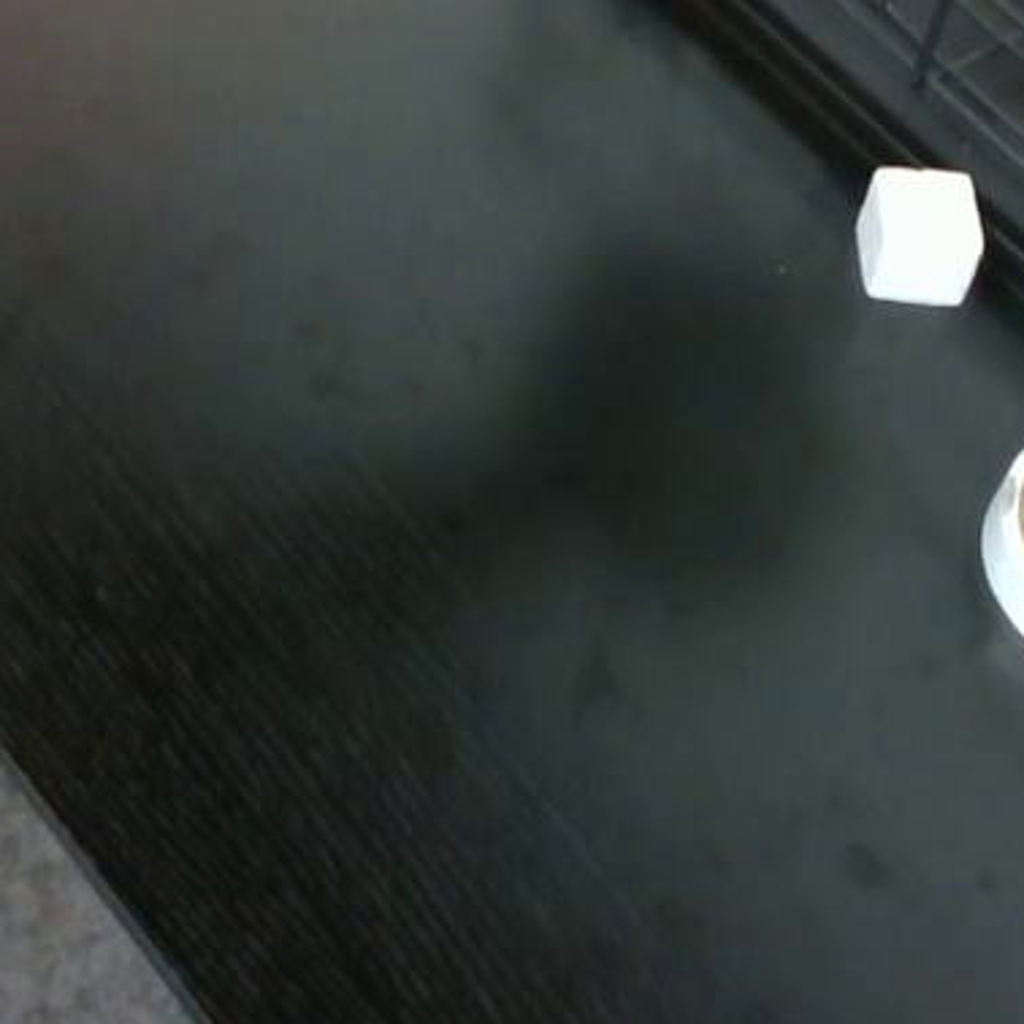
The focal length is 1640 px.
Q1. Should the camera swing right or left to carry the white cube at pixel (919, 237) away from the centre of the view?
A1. left

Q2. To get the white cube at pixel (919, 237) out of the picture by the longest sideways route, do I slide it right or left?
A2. left

